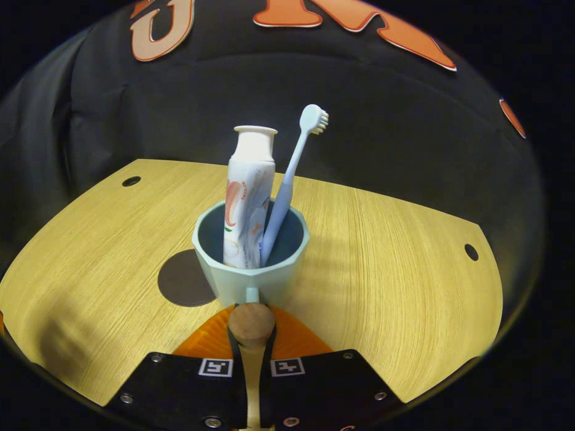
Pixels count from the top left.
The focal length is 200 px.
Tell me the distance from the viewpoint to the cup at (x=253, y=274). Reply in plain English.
I'd estimate 10.5 cm.
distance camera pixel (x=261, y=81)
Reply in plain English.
That's 27.8 cm.
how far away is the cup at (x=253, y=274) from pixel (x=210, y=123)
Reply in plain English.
Straight line: 40.9 cm.
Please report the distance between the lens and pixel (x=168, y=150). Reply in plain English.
Somewhere near 44.7 cm.
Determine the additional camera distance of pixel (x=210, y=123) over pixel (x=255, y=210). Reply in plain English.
Estimated 24.4 cm.
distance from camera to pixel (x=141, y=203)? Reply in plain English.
Depth: 27.7 cm.
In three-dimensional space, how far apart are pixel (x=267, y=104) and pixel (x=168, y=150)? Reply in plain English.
Roughly 32.6 cm in a straight line.
